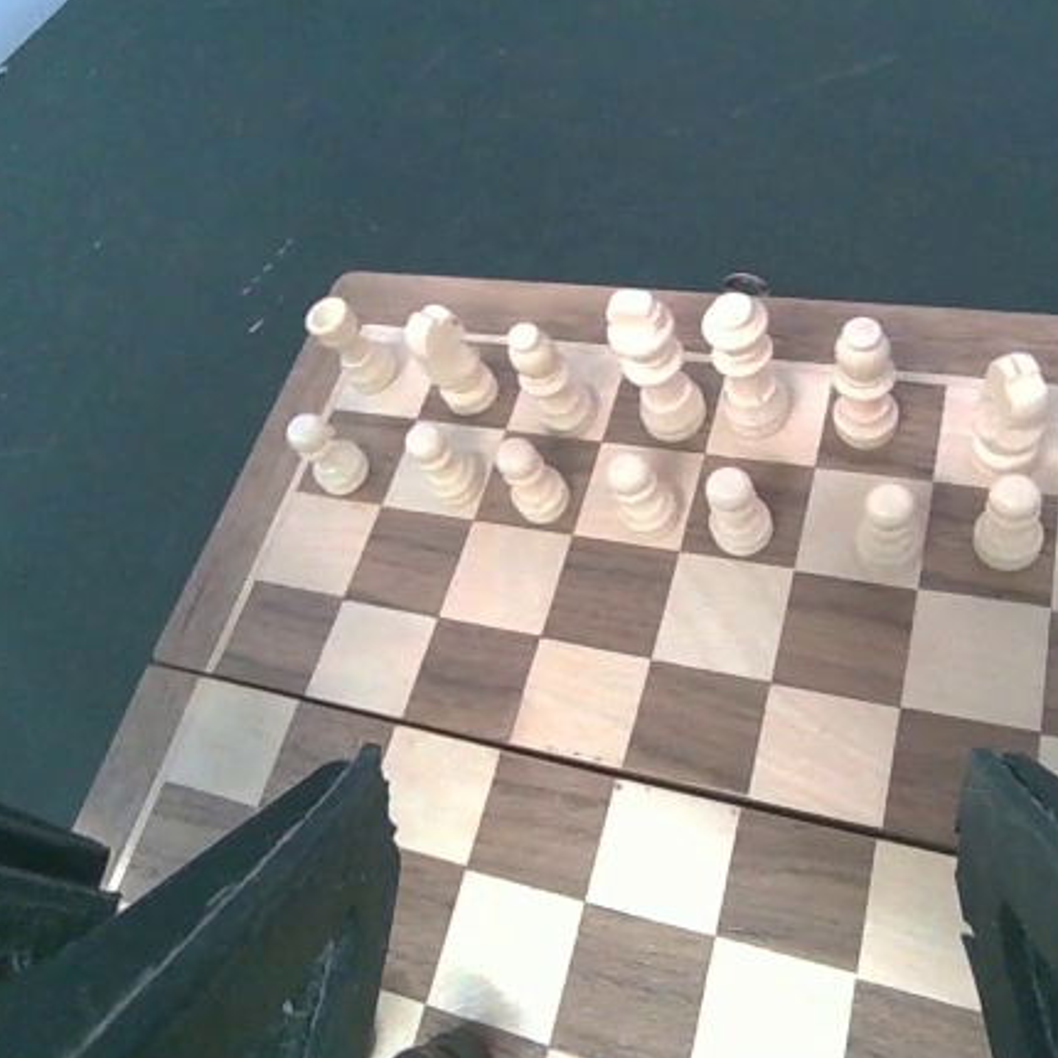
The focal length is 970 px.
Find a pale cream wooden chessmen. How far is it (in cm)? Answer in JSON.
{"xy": [370, 362], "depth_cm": 29.7}
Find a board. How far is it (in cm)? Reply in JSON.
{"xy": [795, 682], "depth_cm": 23.0}
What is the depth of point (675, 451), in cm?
27.0
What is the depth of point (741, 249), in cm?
32.9
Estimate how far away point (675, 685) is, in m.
0.24
